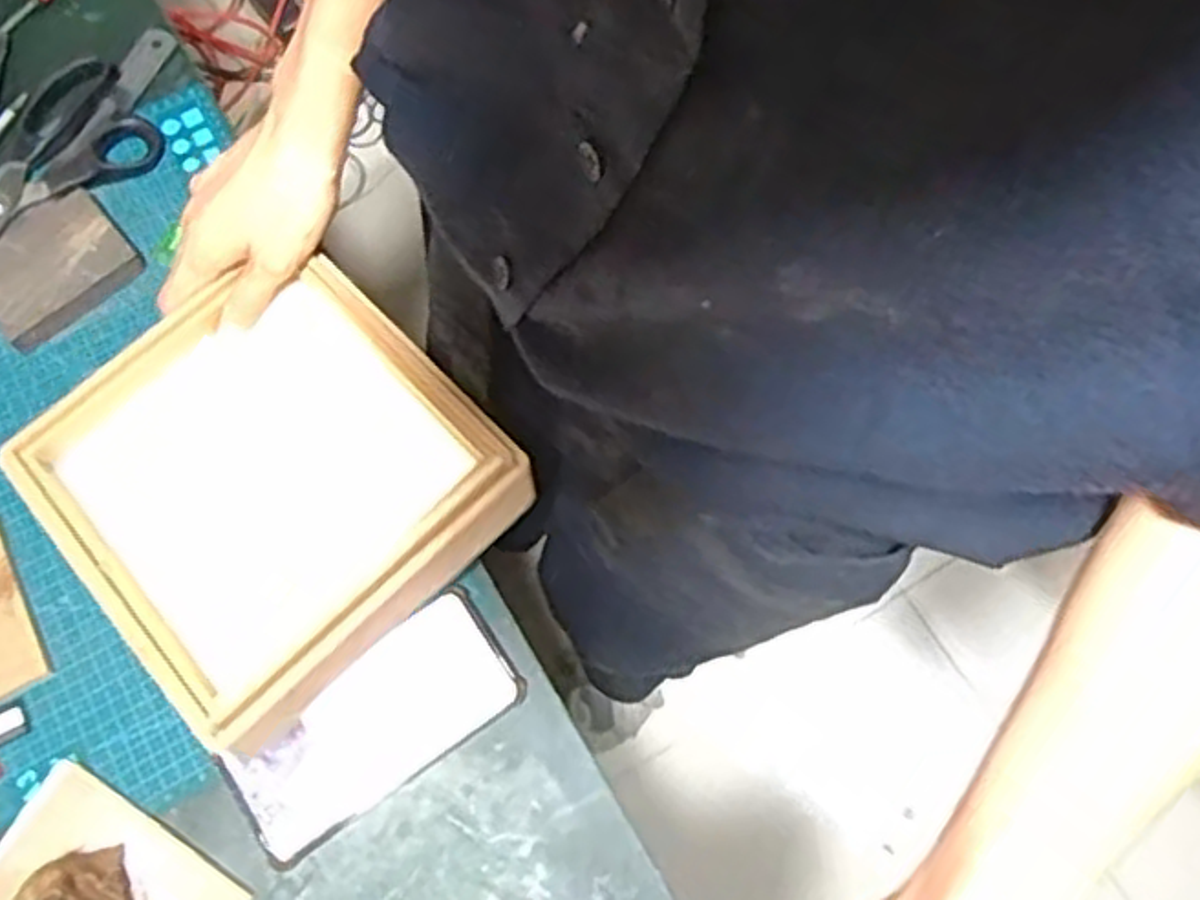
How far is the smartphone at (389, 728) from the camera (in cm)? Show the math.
Edge pixels: (249, 816), (493, 638)
Actual size across the line of sight ≈ 17.0 cm
Apparent size = √((493 − 249)² + (816 − 638)²) = 302 px
Focal length ≈ 1040 px
Depth = focal length × actual size / apparent size = 1040 × 17.0 / 302 = 58.5 cm
